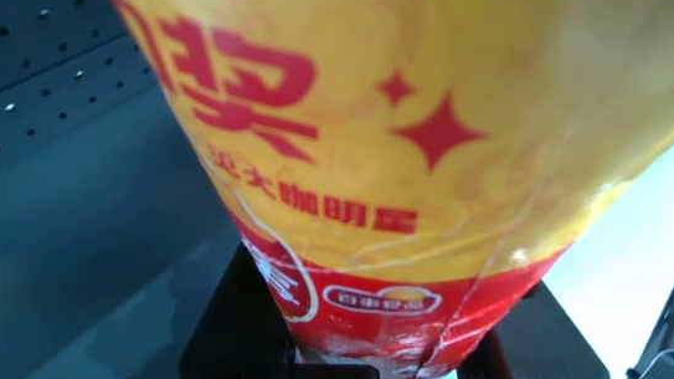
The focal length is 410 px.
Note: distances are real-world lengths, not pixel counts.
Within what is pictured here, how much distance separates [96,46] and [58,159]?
0.295ft

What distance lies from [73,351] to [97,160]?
144 mm

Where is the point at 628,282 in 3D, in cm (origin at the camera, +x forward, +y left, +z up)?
(29.8, -21.4, -6.8)

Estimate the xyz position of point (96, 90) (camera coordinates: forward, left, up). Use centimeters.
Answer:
(32.2, 19.1, 7.9)

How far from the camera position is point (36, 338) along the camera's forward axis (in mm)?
235

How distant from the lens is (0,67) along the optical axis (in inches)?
10.39

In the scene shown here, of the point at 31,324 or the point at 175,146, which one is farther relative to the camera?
the point at 175,146

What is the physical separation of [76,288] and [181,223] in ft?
0.245

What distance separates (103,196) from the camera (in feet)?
0.968

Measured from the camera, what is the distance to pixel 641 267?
0.304 meters

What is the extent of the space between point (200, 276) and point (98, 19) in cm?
19.8

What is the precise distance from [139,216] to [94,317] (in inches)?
2.80

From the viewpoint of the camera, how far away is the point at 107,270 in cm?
26.2

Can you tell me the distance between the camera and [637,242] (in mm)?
317

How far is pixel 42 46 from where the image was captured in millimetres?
275

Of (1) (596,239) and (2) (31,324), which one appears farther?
(1) (596,239)

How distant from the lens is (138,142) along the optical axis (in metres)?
0.325

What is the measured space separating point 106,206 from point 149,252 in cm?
5.5

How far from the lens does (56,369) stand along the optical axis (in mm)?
225

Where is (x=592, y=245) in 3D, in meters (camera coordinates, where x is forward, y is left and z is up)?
(0.316, -0.199, -0.043)
